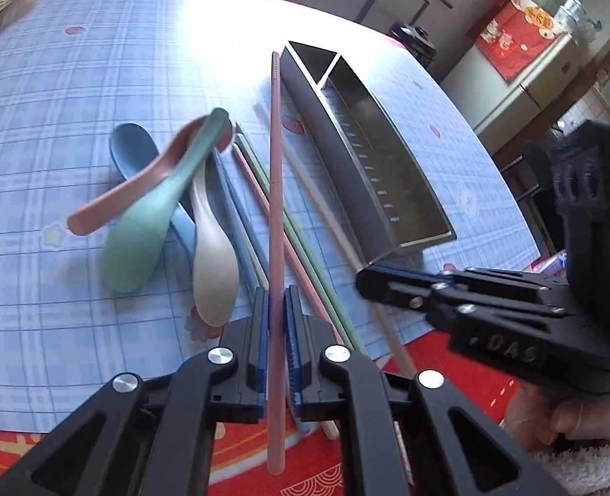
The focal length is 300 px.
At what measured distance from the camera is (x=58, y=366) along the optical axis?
0.120m

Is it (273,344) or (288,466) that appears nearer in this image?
(273,344)

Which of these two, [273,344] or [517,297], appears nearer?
[273,344]

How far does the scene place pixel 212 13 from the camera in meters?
0.340

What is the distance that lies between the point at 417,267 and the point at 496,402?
198 mm

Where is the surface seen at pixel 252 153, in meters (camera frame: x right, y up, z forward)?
(-0.044, 0.079, 0.243)

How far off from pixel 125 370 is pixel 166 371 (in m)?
0.025

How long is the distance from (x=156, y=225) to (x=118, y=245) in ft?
0.085

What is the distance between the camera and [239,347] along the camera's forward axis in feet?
0.284

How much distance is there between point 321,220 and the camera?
0.828 ft

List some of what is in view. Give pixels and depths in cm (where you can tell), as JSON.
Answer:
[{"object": "pink chopstick", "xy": [275, 182]}, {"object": "blue checked tablecloth", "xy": [28, 114], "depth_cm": 15.8}]

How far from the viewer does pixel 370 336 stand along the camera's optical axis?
227 millimetres

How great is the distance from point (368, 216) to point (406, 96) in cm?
35.8

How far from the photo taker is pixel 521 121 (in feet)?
5.048

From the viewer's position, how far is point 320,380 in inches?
3.03

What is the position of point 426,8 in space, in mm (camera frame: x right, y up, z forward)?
(751, 1337, 1228)

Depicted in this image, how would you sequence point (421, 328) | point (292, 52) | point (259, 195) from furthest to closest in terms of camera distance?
point (292, 52)
point (421, 328)
point (259, 195)

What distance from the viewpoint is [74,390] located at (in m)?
0.120
